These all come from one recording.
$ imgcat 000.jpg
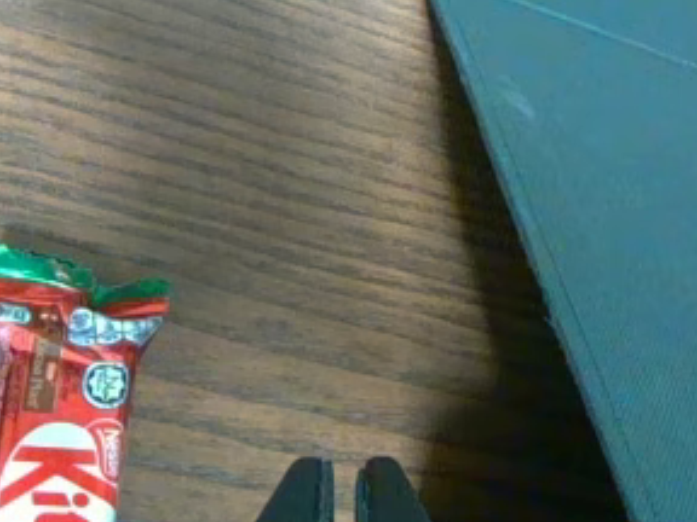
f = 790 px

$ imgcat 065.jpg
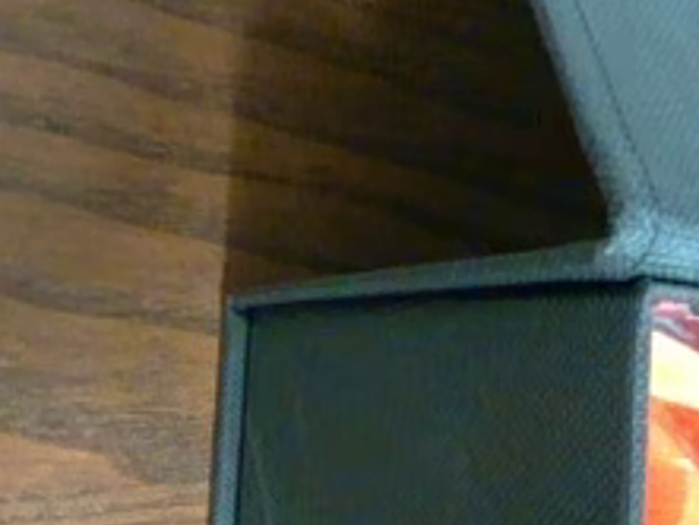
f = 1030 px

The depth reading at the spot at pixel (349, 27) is 18 cm.
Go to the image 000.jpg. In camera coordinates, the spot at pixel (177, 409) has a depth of 18 cm.
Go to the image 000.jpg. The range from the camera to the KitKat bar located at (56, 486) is 15 cm.
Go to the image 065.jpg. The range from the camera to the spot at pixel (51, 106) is 15 cm.
